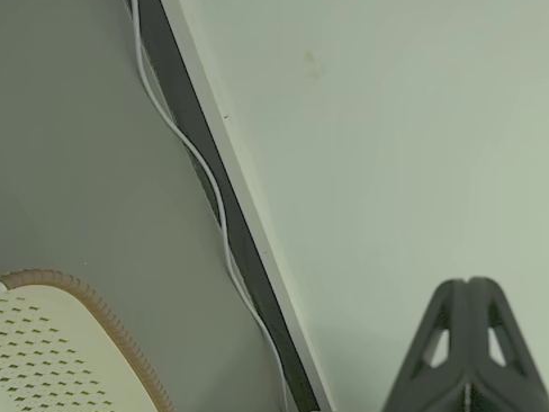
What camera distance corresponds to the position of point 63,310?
1.459 ft

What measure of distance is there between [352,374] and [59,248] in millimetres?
458

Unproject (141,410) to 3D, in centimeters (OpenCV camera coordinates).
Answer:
(-10.6, 16.7, 48.1)

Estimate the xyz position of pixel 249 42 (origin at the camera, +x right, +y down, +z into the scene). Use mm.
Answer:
(-23, -174, 644)

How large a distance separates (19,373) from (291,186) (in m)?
0.361

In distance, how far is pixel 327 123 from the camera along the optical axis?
2.162ft

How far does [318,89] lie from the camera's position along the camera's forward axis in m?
0.638

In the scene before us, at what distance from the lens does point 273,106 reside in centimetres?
67.5

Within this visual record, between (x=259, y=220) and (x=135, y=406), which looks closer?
(x=135, y=406)

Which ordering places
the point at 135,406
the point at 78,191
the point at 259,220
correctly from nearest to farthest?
the point at 135,406 → the point at 78,191 → the point at 259,220

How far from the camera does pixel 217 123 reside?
703 mm

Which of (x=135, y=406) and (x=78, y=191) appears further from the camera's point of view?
(x=78, y=191)

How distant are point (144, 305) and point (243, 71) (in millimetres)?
284

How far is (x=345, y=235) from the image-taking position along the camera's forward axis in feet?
2.417

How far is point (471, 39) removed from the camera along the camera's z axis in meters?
0.530

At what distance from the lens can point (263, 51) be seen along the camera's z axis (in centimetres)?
64.2

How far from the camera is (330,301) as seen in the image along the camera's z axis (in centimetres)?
80.5

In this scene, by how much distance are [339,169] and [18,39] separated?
32.9 centimetres

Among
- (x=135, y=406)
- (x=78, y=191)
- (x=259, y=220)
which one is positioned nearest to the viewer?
(x=135, y=406)

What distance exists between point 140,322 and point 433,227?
35.5 centimetres

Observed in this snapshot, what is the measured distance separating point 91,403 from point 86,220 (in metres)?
0.196

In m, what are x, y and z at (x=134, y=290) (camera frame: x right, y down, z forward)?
(-0.147, 0.095, 0.663)
